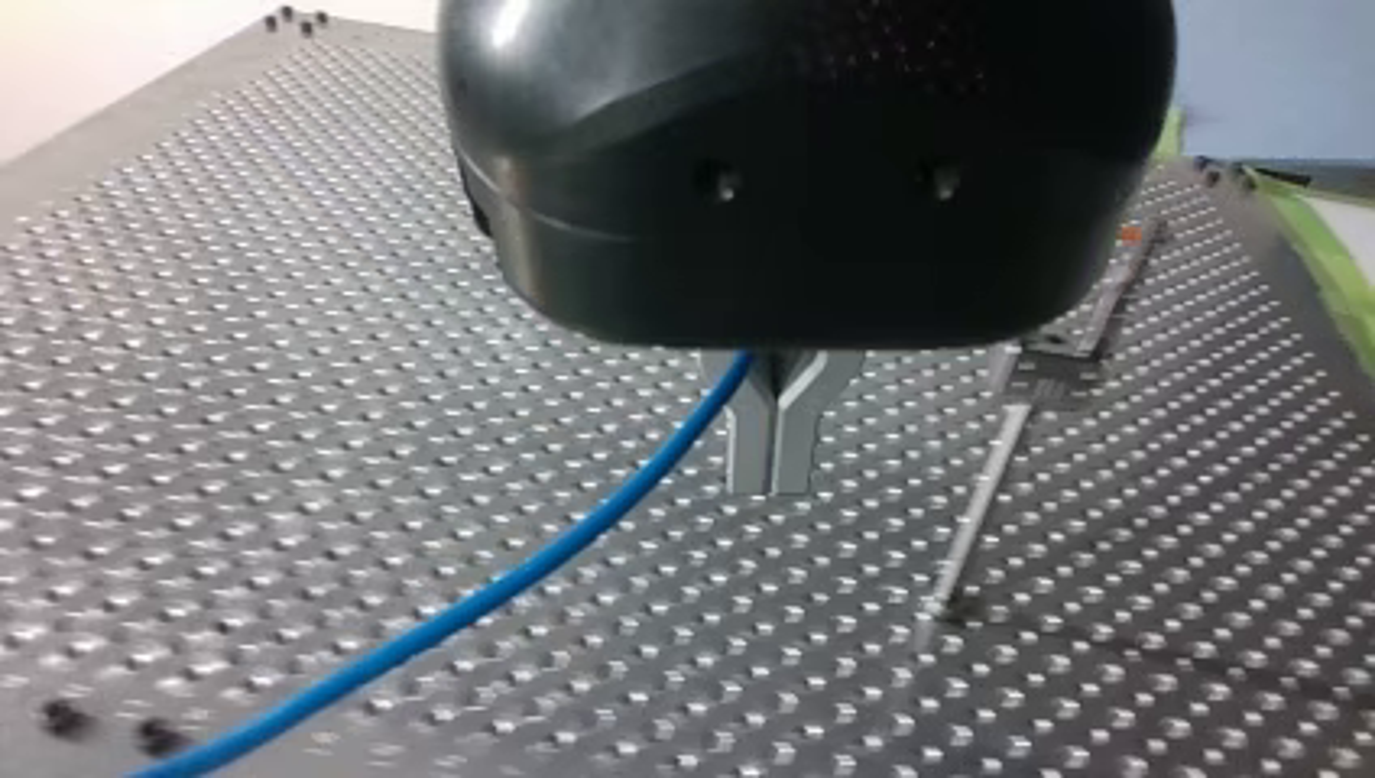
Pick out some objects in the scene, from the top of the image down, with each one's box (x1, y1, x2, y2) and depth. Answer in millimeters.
1. green tape: [1151, 107, 1184, 159]; 848 mm
2. black screw: [934, 593, 983, 626]; 381 mm
3. black screw: [39, 700, 91, 739]; 298 mm
4. black screw: [136, 716, 188, 755]; 298 mm

